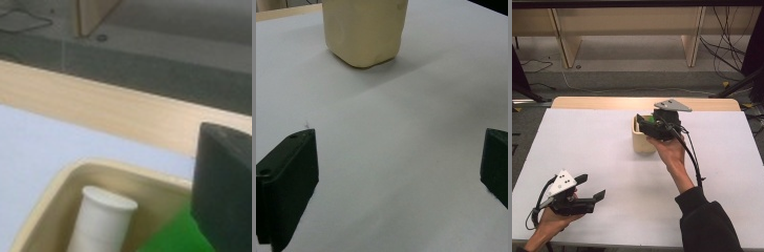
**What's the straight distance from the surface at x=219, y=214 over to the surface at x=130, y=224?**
12.9 cm.

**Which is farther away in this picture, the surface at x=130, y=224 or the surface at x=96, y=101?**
The surface at x=96, y=101.

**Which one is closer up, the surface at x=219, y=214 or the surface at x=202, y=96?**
The surface at x=219, y=214.

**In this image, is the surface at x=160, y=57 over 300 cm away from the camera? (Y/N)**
N.

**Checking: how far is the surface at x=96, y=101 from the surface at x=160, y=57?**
140.2 cm.

